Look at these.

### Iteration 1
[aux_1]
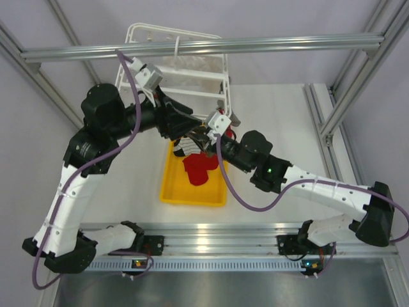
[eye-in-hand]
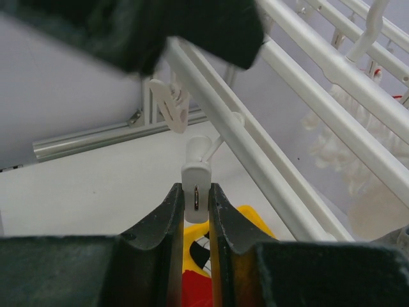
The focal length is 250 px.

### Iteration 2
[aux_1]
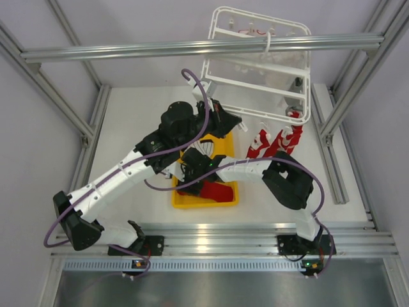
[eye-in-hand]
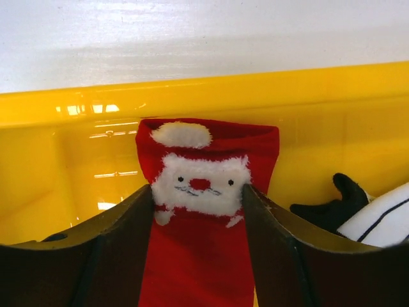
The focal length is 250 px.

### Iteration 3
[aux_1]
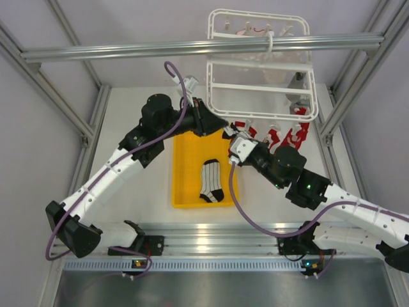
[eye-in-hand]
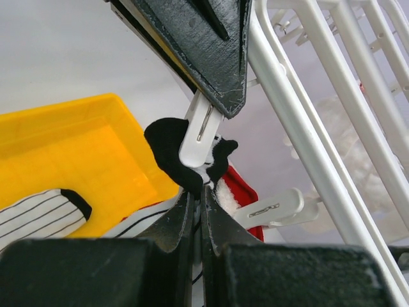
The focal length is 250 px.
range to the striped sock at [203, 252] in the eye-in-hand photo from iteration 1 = 19.3 inches
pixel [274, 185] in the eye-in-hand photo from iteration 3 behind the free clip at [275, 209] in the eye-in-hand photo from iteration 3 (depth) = 22.2 inches
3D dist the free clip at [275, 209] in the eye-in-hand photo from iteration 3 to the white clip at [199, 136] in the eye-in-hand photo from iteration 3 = 2.6 inches
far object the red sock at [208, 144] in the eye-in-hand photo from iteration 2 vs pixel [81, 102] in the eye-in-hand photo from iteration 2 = The red sock at [208, 144] in the eye-in-hand photo from iteration 2
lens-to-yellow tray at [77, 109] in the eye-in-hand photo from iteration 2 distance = 3.2 inches
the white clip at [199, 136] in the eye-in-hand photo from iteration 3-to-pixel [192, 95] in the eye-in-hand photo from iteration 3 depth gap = 25.1 inches
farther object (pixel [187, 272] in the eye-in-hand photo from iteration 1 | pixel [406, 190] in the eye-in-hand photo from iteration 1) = Pixel [187, 272] in the eye-in-hand photo from iteration 1
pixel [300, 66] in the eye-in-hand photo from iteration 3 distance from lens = 22.5 inches
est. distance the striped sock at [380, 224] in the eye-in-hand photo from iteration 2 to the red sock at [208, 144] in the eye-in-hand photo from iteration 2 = 3.7 inches
